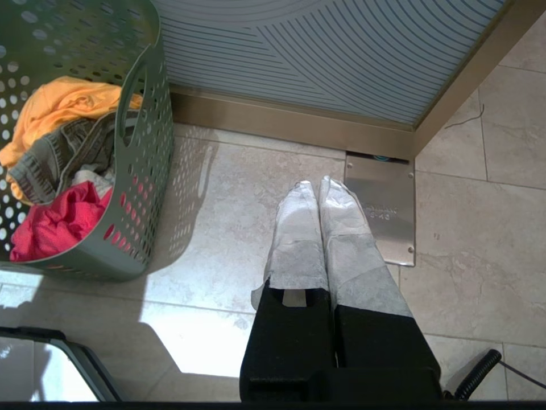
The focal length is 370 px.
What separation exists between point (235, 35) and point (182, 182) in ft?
1.040

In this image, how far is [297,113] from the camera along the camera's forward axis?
70.2 centimetres

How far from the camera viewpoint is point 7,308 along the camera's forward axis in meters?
0.633

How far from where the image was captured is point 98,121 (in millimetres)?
636

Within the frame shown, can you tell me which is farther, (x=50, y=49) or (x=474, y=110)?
(x=474, y=110)

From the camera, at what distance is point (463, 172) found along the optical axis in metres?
0.787

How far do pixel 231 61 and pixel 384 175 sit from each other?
0.396 metres

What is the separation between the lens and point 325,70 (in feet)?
1.986

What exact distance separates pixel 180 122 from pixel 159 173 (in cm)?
19.7

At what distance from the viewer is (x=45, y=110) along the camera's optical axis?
24.25 inches

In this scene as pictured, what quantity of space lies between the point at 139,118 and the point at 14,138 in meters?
0.269

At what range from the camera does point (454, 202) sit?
2.494 feet

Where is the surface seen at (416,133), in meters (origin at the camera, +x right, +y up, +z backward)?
(0.277, 0.139, -0.697)

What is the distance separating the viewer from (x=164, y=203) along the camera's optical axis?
0.736 metres

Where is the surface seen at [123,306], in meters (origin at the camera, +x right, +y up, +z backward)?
(-0.268, -0.181, -0.665)

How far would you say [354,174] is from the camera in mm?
782

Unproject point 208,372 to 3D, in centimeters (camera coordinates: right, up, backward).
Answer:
(-11.2, -29.0, -64.1)

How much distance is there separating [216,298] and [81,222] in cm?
26.5

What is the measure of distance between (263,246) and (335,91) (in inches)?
12.69

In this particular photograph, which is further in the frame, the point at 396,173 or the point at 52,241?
the point at 396,173

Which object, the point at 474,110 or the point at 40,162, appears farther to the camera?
the point at 474,110
